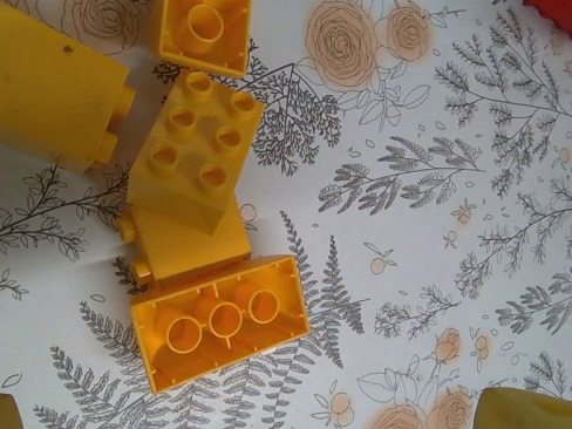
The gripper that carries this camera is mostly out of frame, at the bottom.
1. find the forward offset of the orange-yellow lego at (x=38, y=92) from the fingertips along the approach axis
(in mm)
The gripper's remaining advance to be level with the orange-yellow lego at (x=38, y=92) is 62mm.
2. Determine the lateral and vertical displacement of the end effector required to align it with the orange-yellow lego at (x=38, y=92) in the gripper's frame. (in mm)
To center the orange-yellow lego at (x=38, y=92) on the tool axis, the gripper moves 58mm to the left and 55mm up.
